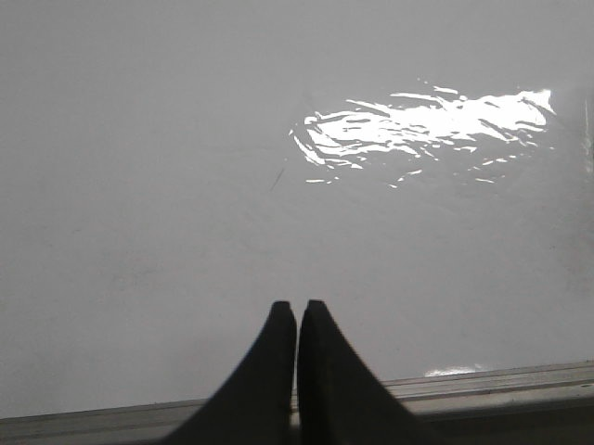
Seen from the camera, the surface at 77,115 lies at a depth of 31.7 centimeters.
Of the two, the surface at 252,37 and the surface at 165,327, the one nearest the camera is the surface at 165,327.
From where the picture was taken, the surface at 368,275 is about 27.8 centimeters away.
The surface at 109,31 and the surface at 497,260 differ in depth, and the closer of them is the surface at 497,260.
The surface at 161,336 lies at roughly 27.0 centimeters from the camera.
The distance separating the surface at 165,327 and the surface at 161,336 is roughly 0.5 centimeters.
The segment joining the surface at 497,260 and the surface at 252,37 has a length of 22.5 centimeters.
